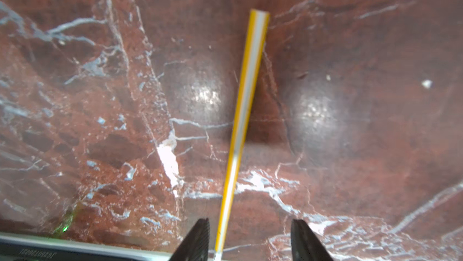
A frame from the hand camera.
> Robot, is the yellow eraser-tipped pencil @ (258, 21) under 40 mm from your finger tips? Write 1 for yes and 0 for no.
0
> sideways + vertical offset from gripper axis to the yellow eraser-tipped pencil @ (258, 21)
3 mm to the right, 88 mm up
